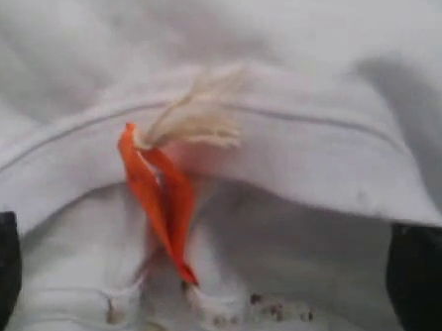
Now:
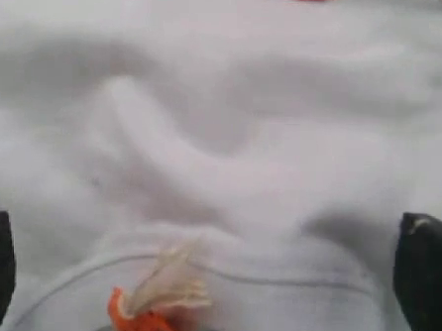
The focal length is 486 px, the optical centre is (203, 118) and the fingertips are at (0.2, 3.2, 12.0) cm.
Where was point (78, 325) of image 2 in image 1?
[71, 182]
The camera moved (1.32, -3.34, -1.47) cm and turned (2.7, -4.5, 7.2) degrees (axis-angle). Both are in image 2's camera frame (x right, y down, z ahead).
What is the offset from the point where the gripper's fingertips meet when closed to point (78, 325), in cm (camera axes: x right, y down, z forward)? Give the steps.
Match in image 1: (71, 182)
Lens distortion: small
Without the rotation = (71, 182) rotated by (-2.7, 4.5, -7.2) degrees = (121, 218)
Disparity in y = 218 - 325 = -107 px
Pixels from centre = 218 - 118 = 100 px
Depth = (focal length × move down - pixels from centre × move ahead) / disparity = (486 × (-3.34) - 100 × (-1.47)) / (-107) = (-1623.24 - (-147)) / (-107) = -1476.24 / (-107) = 13.8 cm
Right of the camera = (x - centre x) × depth / focal length = (78 - 203) × 13.8 / 486 = -3.5 cm
Down from the camera = (y - centre y) × depth / focal length = (325 - 118) × 13.8 / 486 = 5.9 cm
Offset = (right, down, depth) - fingertips = (-3.5, 5.9, 13.8) - (0.2, 3.2, 12.0) = (-3.7, 2.7, 1.8) cm
Between the fingers? no
